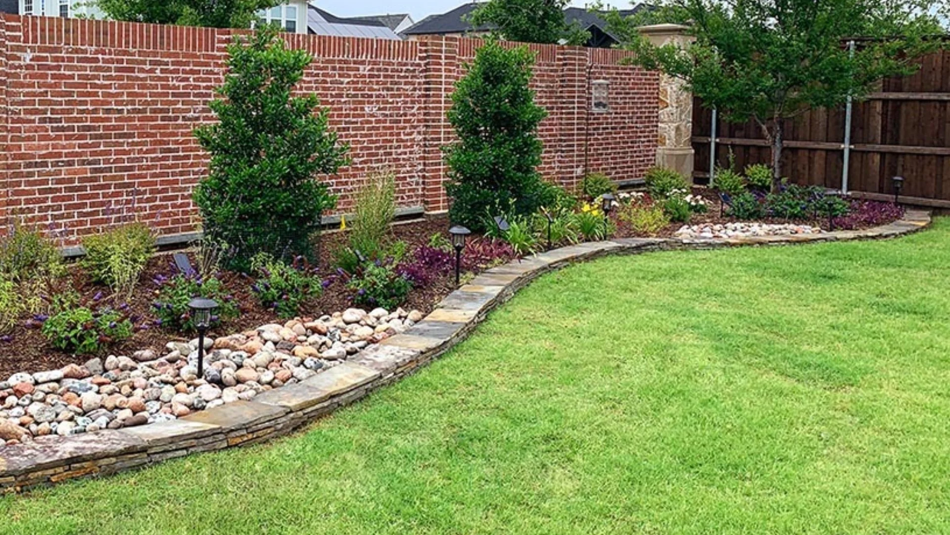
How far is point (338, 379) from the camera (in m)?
4.418
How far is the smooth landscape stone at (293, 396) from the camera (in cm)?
414.5
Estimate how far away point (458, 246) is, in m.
6.230
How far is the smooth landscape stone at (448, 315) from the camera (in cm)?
560.9
